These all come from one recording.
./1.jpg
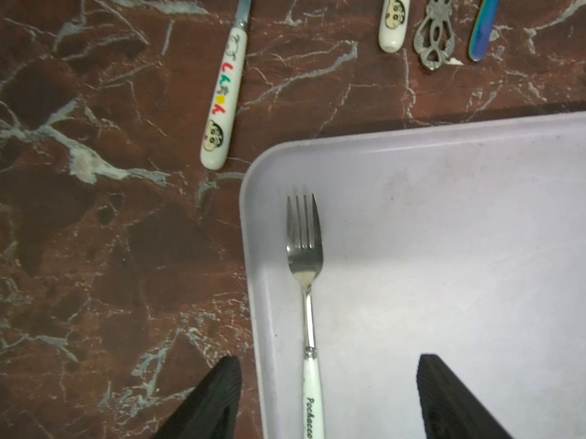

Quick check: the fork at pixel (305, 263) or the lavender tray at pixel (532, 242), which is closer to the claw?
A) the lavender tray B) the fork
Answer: B
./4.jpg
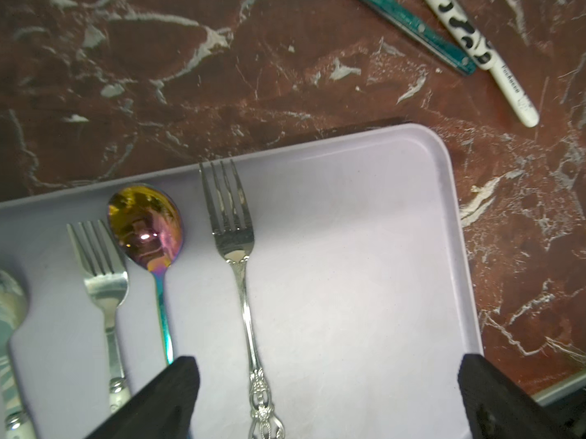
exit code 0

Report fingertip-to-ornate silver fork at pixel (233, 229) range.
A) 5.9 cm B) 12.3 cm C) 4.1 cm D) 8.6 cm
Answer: B
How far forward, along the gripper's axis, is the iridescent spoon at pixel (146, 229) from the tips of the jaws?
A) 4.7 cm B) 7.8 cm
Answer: B
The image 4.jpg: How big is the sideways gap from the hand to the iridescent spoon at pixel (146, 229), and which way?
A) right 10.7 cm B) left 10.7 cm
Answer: B
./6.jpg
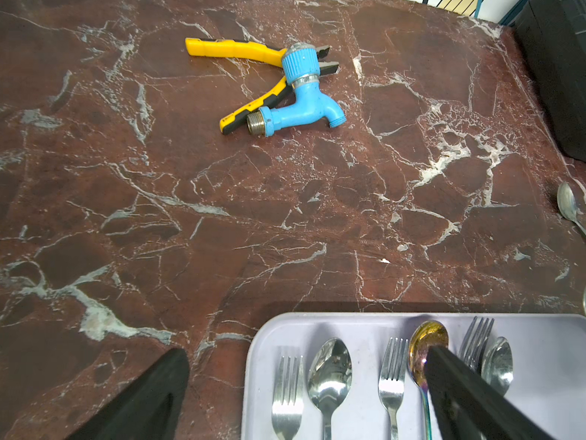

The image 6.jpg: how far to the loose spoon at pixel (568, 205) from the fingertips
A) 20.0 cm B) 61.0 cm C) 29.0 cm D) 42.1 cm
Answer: D
